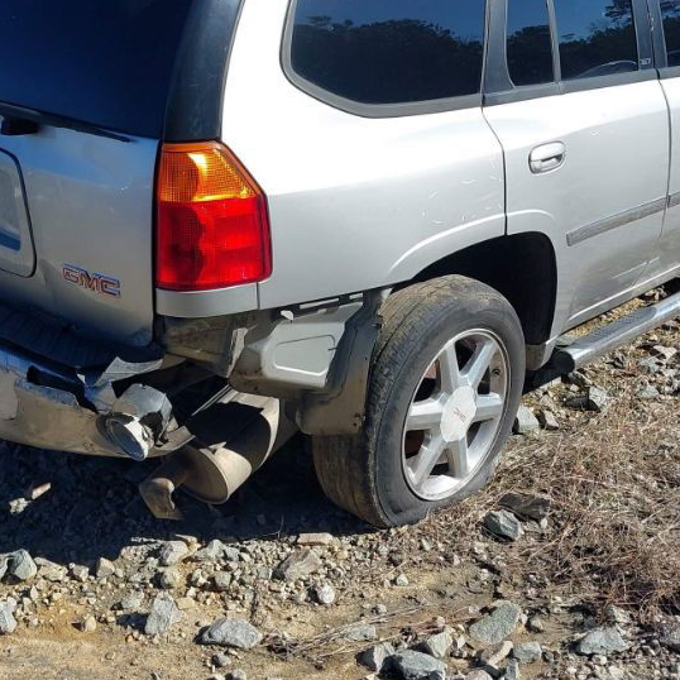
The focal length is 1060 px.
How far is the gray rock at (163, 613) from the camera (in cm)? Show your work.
Edge pixels: (161, 594), (161, 636)
Physical size ~ 11.8 cm
Size in pixels = 636 - 594 = 42 px
Depth = focal length * physical size / size in pixels = 1060 * 11.8 / 42 = 297.8 cm
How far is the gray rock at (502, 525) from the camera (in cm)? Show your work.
Edge pixels: (482, 525), (522, 525)
Physical size ~ 12.6 cm
Size in pixels = 522 - 482 = 40 px
Depth = focal length * physical size / size in pixels = 1060 * 12.6 / 40 = 333.9 cm
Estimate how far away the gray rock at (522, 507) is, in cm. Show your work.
Edge pixels: (497, 502), (553, 507)
Physical size ~ 18.4 cm
Size in pixels = sqrt((553 - 497)**2 + (507 - 502)**2) = 56 px
Depth = focal length * physical size / size in pixels = 1060 * 18.4 / 56 = 348.3 cm
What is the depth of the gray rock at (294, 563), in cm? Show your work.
Edge pixels: (274, 575), (318, 557)
Physical size ~ 14.1 cm
Size in pixels = sqrt((318 - 274)**2 + (575 - 557)**2) = 48 px
Depth = focal length * physical size / size in pixels = 1060 * 14.1 / 48 = 311.4 cm
